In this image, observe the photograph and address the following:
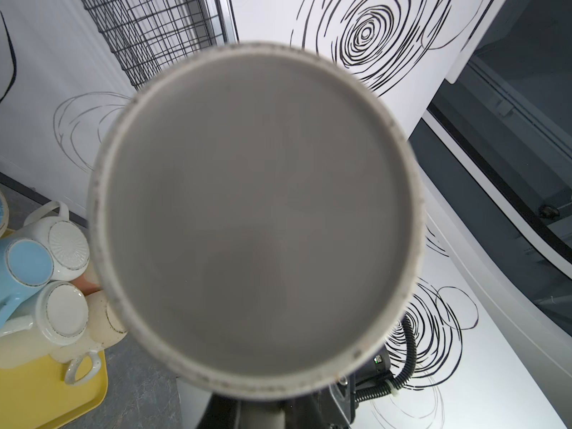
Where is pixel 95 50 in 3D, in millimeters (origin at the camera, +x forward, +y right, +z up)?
(317, -271, 217)

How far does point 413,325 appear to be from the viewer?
764 millimetres

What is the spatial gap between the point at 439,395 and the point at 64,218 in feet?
3.132

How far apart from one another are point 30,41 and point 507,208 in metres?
2.324

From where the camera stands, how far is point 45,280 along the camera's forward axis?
25.8cm

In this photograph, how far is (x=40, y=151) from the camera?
37.9 cm

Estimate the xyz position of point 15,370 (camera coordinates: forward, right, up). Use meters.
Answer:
(0.278, -0.359, -0.194)

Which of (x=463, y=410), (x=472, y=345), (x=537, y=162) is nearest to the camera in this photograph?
(x=463, y=410)

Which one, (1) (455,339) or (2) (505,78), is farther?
(2) (505,78)

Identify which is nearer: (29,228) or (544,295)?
(29,228)

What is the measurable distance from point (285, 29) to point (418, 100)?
0.454m

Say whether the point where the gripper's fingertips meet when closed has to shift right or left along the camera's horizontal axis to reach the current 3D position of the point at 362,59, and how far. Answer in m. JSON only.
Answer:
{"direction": "right", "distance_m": 0.160}

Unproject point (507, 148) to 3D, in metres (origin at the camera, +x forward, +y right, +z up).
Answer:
(2.082, 1.720, 0.481)

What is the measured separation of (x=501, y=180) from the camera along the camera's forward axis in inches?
70.72

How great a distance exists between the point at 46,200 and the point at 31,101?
0.204 metres

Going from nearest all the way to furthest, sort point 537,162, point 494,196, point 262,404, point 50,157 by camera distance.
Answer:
point 262,404, point 50,157, point 494,196, point 537,162

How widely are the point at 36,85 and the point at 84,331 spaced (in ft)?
1.124

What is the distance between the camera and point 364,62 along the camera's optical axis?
1.675ft

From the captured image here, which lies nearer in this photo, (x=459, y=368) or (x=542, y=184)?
(x=459, y=368)

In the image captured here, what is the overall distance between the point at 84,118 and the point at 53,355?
356 millimetres

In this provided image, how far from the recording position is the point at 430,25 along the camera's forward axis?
0.503m

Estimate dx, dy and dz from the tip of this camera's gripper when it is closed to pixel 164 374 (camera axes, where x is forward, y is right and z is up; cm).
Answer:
(51.2, -31.7, -34.7)

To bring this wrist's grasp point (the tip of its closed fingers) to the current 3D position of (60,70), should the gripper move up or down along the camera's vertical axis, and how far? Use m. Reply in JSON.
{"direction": "up", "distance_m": 0.246}

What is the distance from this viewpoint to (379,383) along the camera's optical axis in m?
0.272

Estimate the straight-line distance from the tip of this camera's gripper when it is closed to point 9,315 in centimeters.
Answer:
32.5

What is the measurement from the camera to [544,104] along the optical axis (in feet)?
6.041

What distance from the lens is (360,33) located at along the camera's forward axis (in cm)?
45.7
